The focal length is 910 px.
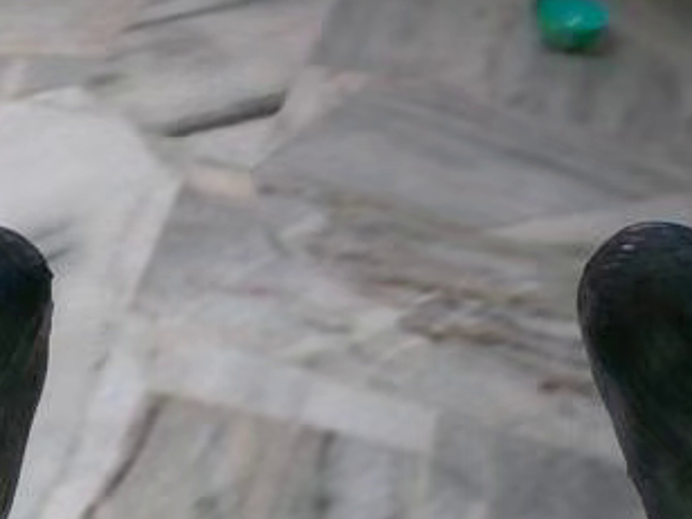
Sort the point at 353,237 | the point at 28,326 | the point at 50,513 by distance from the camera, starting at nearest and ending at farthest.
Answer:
the point at 28,326 → the point at 50,513 → the point at 353,237

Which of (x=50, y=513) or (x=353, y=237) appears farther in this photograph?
(x=353, y=237)

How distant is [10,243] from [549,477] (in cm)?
93.7

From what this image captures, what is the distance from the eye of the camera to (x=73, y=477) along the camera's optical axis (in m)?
0.898

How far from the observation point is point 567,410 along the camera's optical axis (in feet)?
3.407

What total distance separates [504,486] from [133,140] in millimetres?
688

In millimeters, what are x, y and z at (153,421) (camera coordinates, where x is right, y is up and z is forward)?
(-202, -170, 956)

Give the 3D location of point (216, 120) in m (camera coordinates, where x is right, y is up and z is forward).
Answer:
(-0.191, 0.204, 1.338)

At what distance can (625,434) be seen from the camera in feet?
0.338

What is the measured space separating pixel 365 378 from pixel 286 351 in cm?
9.3

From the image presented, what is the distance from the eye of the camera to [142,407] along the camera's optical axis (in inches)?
38.03

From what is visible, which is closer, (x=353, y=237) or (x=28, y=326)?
(x=28, y=326)

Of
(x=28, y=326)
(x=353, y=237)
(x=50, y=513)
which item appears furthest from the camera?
(x=353, y=237)

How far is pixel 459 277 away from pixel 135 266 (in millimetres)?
400

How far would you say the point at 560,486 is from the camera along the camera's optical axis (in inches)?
38.16

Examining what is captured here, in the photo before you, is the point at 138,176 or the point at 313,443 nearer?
the point at 313,443

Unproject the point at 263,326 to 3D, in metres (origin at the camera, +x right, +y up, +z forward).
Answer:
(-0.096, -0.078, 1.066)

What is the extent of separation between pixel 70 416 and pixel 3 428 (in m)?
0.908

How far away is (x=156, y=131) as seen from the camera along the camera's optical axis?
1305mm

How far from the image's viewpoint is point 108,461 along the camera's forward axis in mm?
915

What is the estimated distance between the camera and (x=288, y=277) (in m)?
1.128

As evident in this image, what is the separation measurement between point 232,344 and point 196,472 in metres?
0.169

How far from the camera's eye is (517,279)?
3.853 feet
